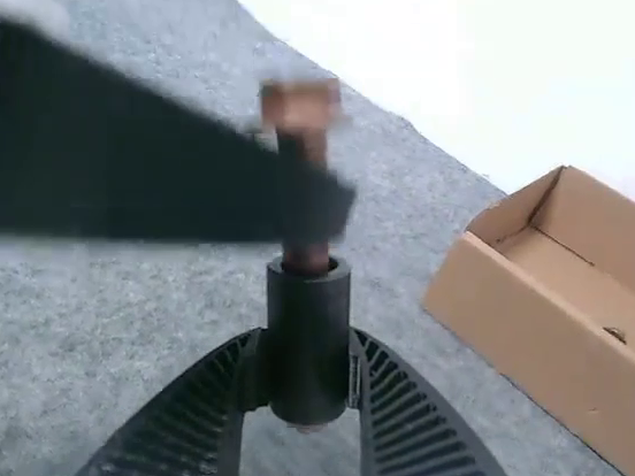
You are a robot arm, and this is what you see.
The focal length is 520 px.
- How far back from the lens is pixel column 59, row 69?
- about 9.2 cm
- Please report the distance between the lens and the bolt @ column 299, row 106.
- about 10.4 cm
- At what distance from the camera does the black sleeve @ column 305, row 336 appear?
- about 11.2 cm
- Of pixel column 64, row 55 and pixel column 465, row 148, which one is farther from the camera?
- pixel column 465, row 148
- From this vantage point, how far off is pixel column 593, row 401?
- about 28.6 cm
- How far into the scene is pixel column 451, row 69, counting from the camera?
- about 50.7 cm
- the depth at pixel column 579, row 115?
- about 44.1 cm
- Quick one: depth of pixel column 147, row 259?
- about 31.6 cm
